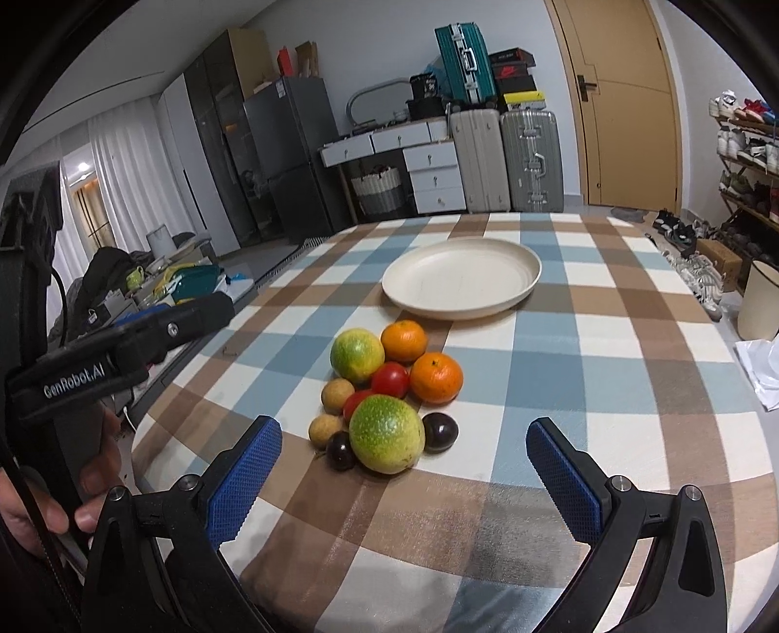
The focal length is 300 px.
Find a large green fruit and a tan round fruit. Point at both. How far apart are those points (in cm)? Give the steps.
Large green fruit: at (385, 429), depth ~ 16.9 cm
Tan round fruit: at (325, 425), depth ~ 21.1 cm
Difference across the image ~ 4.9 cm
Depth difference = 21.1 - 16.9 = 4.2 cm
Straight-line distance = sqrt(difference across the image**2 + depth difference**2) = sqrt(4.9**2 + 4.2**2) = 6.5 cm
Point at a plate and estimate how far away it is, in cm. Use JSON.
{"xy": [461, 278], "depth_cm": 38.3}
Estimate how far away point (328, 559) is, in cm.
14.6
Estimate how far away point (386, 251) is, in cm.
52.8
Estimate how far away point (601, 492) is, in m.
0.059
